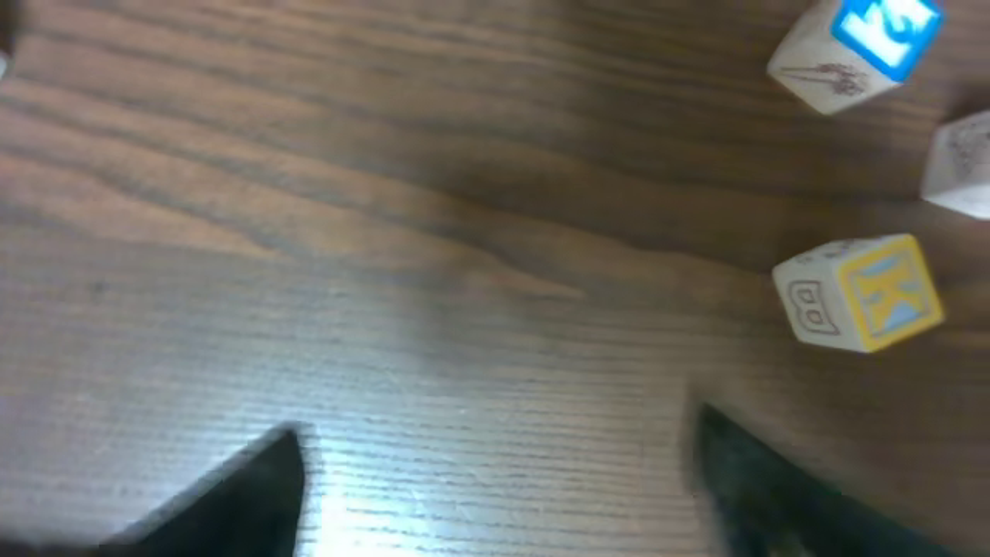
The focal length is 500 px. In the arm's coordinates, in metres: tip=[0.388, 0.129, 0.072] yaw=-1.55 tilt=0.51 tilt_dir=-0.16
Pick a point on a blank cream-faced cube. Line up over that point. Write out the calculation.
Blank cream-faced cube: pixel (956, 170)
Going straight down, the gripper lands at: (467, 393)
Error right in the picture ≈ 0.174 m
Error up in the picture ≈ 0.080 m
Picture right, in the arm's axes = (cos(yaw), sin(yaw)) = (cos(-1.55), sin(-1.55)) = (0.021, -1.000)
Picture up, in the arm's axes = (-sin(yaw), cos(yaw)) = (1.000, 0.021)
Move = error right * picture right + error up * picture up = 0.174 * (0.021, -1.000) + 0.080 * (1.000, 0.021) = (0.084, -0.172) m
Goal = tip + move = (0.388, 0.129) + (0.084, -0.172) = (0.472, -0.043) m
Distance to move = sqrt(0.084^2 + (-0.172)^2) = 0.191 m
Lined up already (within 0.02 m)? 0.191 >= 0.02, so no
